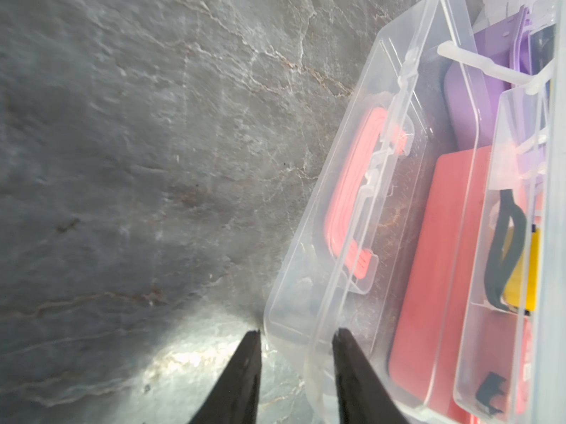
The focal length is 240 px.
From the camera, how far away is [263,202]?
135 millimetres

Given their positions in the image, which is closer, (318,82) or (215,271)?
(215,271)

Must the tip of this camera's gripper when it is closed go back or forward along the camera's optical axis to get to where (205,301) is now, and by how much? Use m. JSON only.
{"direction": "forward", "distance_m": 0.020}

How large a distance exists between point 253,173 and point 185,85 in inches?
1.93

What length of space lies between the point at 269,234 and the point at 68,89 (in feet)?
0.328

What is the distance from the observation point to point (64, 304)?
8.6cm

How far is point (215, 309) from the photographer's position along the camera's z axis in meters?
0.119

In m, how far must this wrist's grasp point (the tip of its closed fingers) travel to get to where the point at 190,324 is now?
0.049

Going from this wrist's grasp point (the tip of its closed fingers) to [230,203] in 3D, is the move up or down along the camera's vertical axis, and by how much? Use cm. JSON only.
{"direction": "up", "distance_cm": 5.3}

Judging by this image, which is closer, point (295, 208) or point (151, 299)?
point (151, 299)

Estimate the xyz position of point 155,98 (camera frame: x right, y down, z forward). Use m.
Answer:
(-0.053, -0.045, 0.101)

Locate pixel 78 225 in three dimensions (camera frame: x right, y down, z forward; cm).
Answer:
(-7.3, 0.4, 8.8)

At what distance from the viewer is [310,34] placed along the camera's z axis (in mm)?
154

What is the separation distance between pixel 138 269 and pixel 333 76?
0.163m

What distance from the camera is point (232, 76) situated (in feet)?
0.400

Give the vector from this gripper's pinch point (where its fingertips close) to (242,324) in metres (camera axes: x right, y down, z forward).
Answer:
(-0.025, 0.007, 0.033)

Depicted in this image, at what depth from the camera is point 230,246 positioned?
0.124 metres

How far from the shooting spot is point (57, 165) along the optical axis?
84 millimetres

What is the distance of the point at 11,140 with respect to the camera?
78mm

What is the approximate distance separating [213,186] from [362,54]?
164mm

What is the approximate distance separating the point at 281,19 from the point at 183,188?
11.1cm

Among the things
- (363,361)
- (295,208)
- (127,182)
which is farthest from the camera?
(295,208)

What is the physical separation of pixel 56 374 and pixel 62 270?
0.110ft

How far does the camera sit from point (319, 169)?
6.39 inches

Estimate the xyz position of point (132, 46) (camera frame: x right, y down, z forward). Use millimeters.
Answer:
(-59, -62, 96)

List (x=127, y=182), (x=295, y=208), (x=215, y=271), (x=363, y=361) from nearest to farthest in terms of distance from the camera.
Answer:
(x=363, y=361), (x=127, y=182), (x=215, y=271), (x=295, y=208)

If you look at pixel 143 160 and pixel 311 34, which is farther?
pixel 311 34
